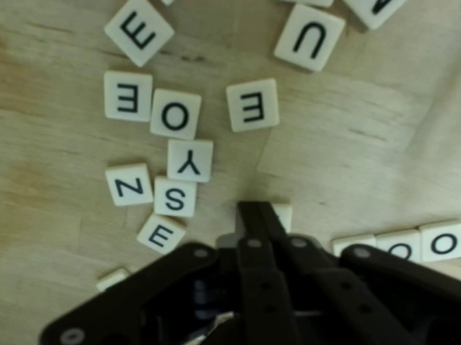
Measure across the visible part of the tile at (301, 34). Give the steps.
Real size ~ 1.9 cm
Opposite edges: (284, 27), (333, 48)
Size in pixels = sqrt((333 - 284)**2 + (48 - 27)**2) = 53 px
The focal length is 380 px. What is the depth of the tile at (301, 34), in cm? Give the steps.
Depth = focal length * real size / size in pixels = 380 * 1.9 / 53 = 13.6 cm
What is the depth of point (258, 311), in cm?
8.7
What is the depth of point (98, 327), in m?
0.088
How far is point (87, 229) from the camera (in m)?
0.187
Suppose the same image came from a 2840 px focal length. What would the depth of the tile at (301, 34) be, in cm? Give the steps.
Depth = focal length * real size / size in pixels = 2840 * 1.9 / 53 = 101.8 cm
